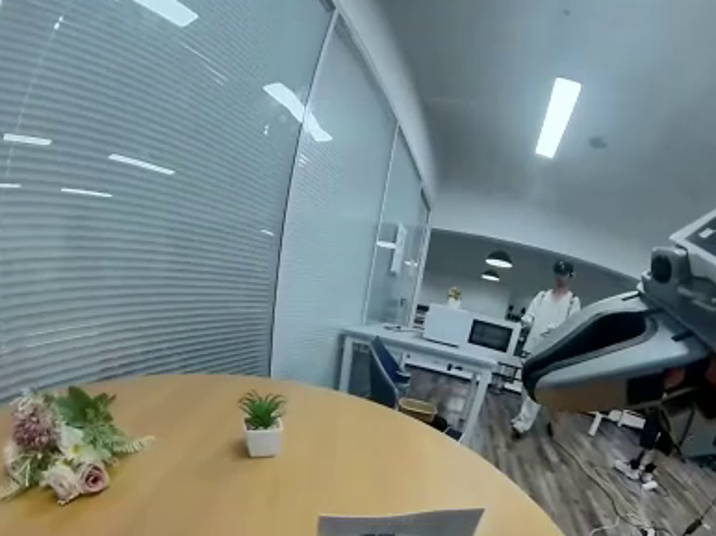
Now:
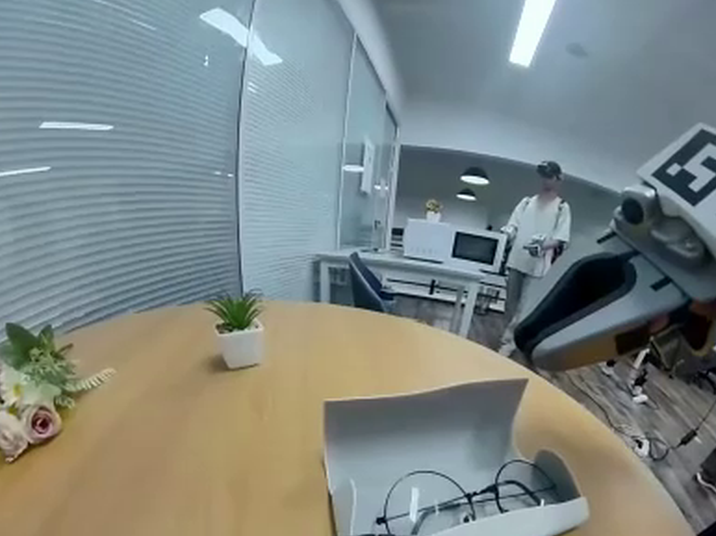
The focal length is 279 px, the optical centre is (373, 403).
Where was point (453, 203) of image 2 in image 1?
[477, 284]
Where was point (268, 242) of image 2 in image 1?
[300, 314]
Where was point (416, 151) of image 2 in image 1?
[445, 234]
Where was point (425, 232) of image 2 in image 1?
[445, 318]
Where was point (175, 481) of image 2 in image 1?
out of view
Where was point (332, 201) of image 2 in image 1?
[364, 275]
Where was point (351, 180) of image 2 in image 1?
[383, 256]
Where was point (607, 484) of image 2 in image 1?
out of view
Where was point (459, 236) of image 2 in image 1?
[476, 323]
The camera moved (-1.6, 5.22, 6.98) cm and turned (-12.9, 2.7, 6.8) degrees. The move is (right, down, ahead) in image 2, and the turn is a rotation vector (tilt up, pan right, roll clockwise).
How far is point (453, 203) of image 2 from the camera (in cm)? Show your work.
In image 1: (477, 284)
Lens distortion: too large to triangulate
Depth ≈ 379.5 cm
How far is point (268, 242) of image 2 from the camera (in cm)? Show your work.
In image 1: (300, 314)
Lens distortion: too large to triangulate
Depth ≈ 112.2 cm
